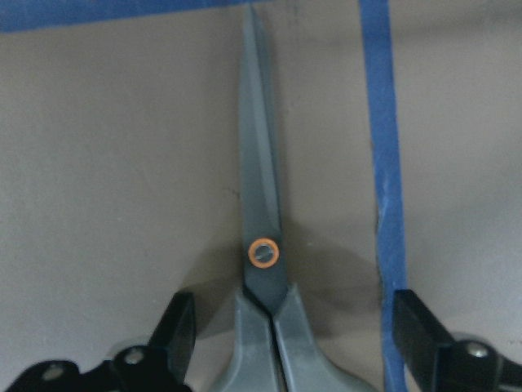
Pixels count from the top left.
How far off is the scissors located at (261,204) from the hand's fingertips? Approximately 2.5 inches.
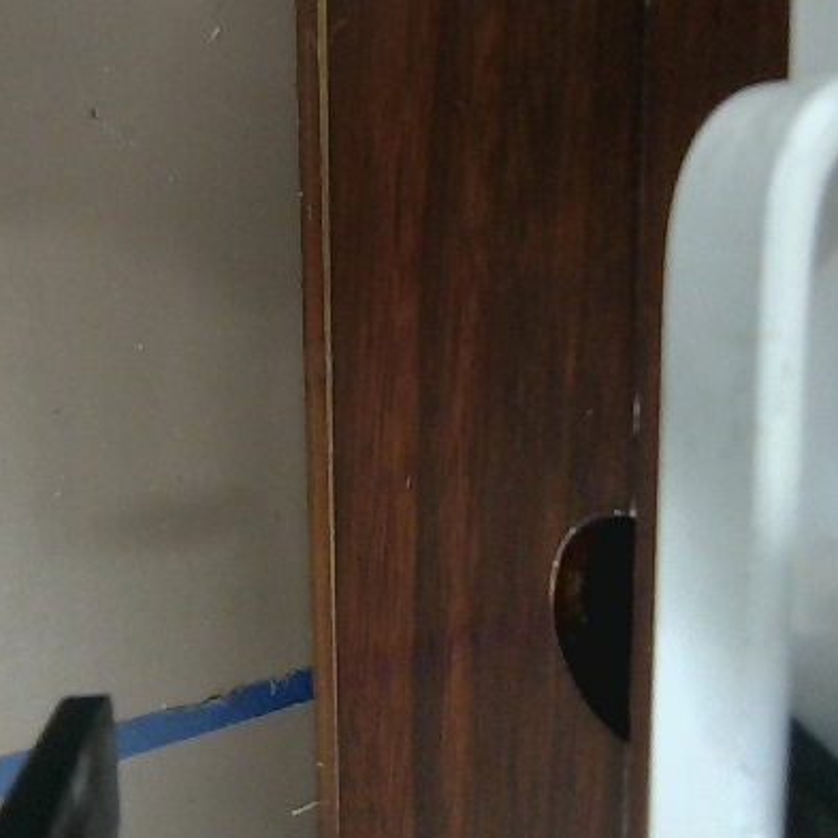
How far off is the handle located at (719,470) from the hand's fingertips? Approximately 3.2 inches.
